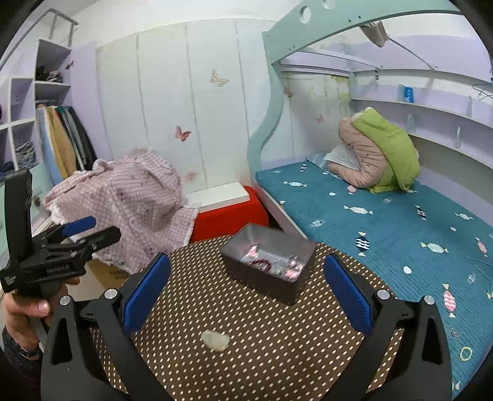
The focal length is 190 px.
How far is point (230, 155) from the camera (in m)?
1.512
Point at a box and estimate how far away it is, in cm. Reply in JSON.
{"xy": [268, 278], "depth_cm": 26.2}
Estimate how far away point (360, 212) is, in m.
0.905
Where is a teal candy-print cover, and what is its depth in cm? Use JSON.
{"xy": [385, 222], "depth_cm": 78.3}
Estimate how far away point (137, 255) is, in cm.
75.0
